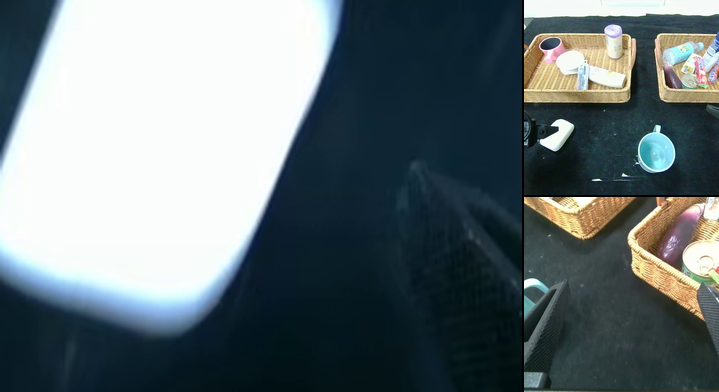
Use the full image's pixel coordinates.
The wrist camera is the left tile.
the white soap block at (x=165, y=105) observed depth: 17.7 centimeters.
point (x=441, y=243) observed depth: 11.5 centimeters.
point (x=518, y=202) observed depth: 22.7 centimeters.
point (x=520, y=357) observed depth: 9.7 centimeters.
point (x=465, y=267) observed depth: 10.9 centimeters.
